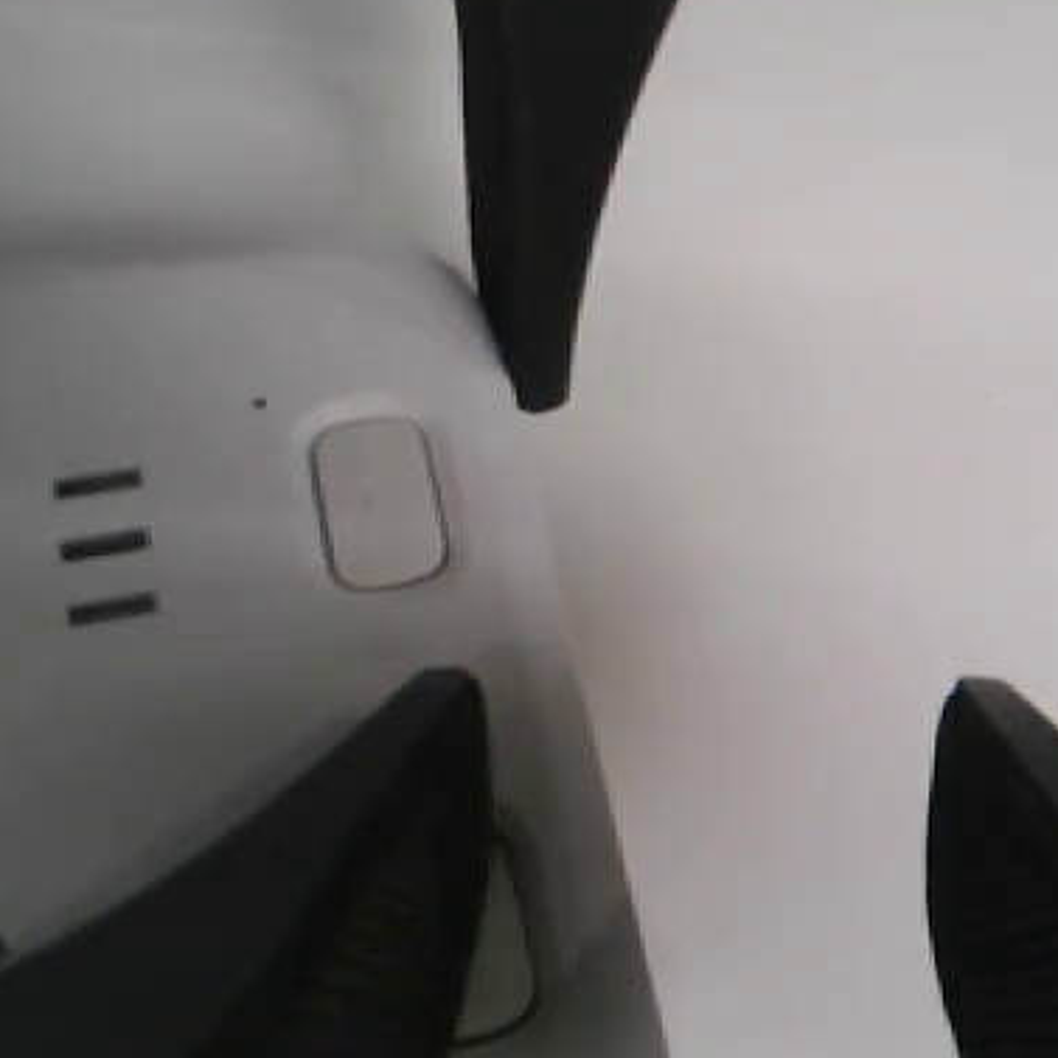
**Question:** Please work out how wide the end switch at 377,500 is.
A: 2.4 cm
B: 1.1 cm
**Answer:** B

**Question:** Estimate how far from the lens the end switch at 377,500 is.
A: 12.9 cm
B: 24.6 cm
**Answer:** A

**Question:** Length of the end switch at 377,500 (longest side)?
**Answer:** 1.7 cm

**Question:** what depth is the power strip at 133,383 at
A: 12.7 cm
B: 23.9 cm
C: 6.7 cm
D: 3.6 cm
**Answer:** A

